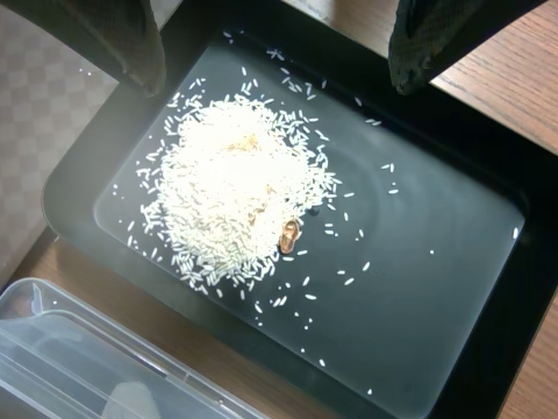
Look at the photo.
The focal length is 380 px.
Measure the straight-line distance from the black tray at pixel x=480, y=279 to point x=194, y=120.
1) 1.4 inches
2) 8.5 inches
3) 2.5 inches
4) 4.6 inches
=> 2
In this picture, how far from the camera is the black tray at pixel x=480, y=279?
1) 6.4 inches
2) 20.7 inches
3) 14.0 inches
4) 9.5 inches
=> 4
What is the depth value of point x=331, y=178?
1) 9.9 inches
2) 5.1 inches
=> 1
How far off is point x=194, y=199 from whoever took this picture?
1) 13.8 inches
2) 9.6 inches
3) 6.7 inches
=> 2
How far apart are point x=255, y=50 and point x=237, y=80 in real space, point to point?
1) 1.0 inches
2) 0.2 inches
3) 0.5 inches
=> 1
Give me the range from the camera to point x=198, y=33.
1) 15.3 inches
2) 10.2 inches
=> 2
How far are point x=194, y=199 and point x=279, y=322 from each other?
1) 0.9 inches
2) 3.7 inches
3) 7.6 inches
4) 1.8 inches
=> 2
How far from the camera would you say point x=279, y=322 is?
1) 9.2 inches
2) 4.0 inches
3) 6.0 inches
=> 1
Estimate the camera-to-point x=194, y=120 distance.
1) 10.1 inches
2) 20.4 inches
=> 1
